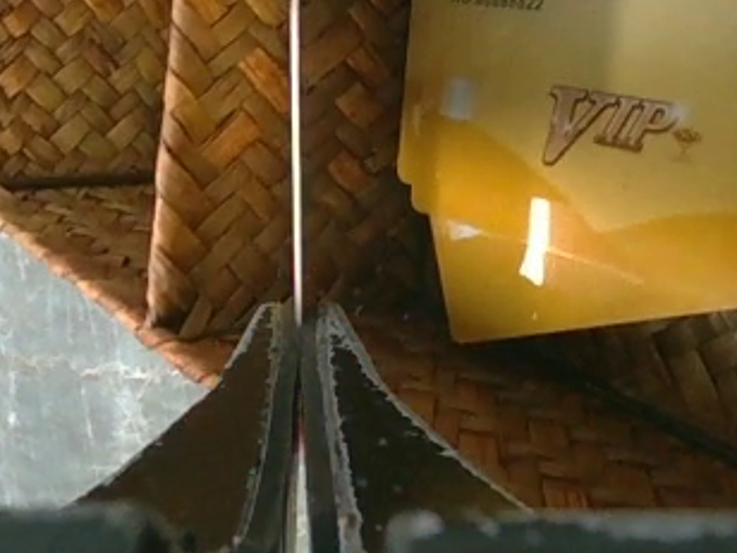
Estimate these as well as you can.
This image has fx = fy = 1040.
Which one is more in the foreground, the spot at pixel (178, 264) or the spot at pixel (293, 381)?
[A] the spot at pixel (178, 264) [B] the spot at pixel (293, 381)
B
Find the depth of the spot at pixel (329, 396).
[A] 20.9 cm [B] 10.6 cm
B
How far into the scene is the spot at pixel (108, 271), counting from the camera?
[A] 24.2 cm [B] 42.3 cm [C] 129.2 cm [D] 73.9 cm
A
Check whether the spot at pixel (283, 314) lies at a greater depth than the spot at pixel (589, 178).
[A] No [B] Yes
A
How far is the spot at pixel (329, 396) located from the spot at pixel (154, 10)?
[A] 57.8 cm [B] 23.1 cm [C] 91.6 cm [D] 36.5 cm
B
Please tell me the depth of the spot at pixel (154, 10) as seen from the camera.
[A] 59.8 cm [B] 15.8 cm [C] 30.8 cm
C
